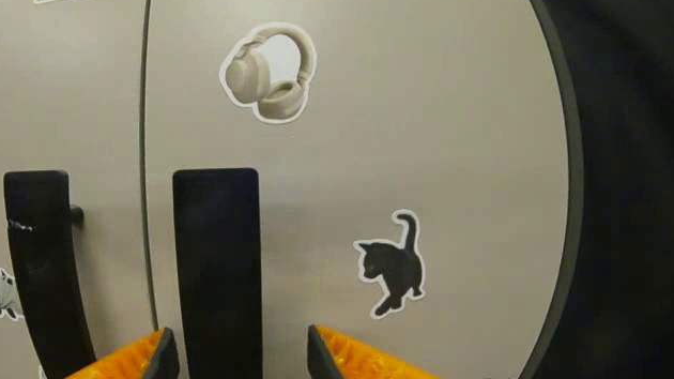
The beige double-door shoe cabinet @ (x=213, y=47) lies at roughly 13.9 cm from the camera.
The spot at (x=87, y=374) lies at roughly 8.5 cm from the camera.
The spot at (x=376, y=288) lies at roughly 17.0 cm from the camera.
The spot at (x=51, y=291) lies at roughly 9.2 cm from the camera.
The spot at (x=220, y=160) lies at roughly 14.4 cm from the camera.
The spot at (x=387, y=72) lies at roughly 16.3 cm from the camera.
